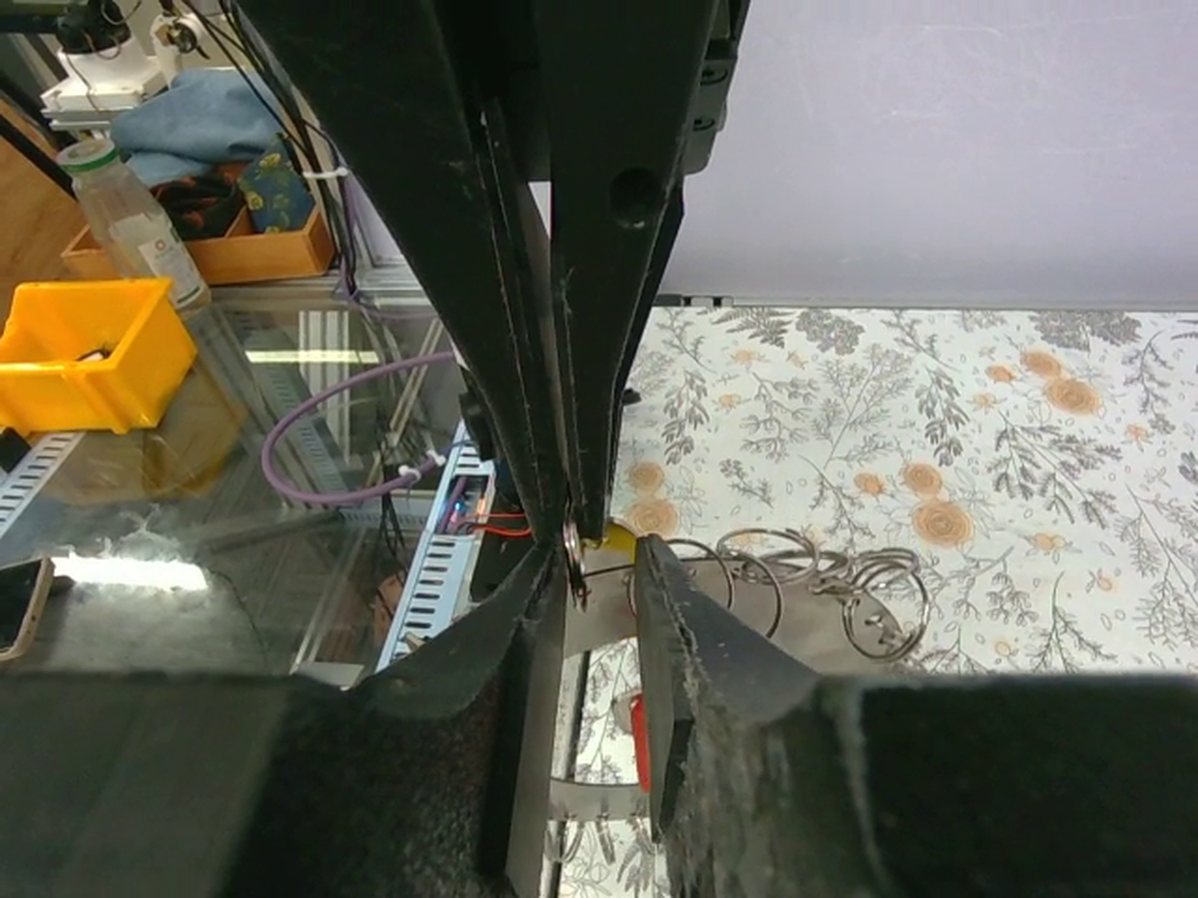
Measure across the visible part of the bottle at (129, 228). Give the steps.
Actual span ~ 6.4 cm
Edges: (101, 245), (163, 210)
Span in pixels = sqrt((163 - 101)**2 + (245 - 210)**2) = 71 px
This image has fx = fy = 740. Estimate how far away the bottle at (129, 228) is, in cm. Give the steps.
Distance from the camera = focal length * actual span / span in pixels = 740 * 6.4 / 71 = 66.7 cm
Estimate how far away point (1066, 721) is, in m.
0.033
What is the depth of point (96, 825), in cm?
3.0
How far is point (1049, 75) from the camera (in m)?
0.576
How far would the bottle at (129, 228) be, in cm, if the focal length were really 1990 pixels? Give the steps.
Distance from the camera = focal length * actual span / span in pixels = 1990 * 6.4 / 71 = 179.4 cm
